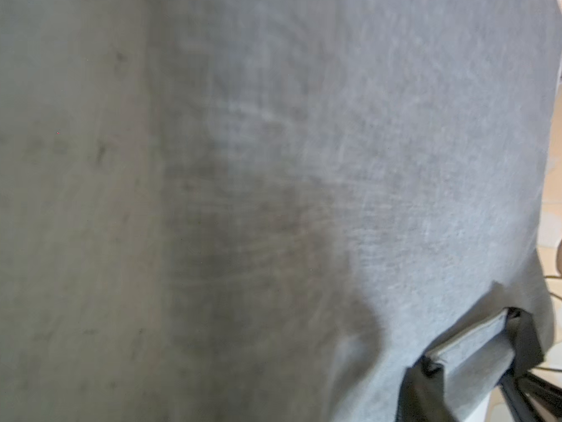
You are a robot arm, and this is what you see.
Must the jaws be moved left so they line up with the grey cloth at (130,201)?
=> Yes.
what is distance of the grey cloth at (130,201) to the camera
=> 6.9 cm.
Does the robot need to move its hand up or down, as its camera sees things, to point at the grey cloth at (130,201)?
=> Up.
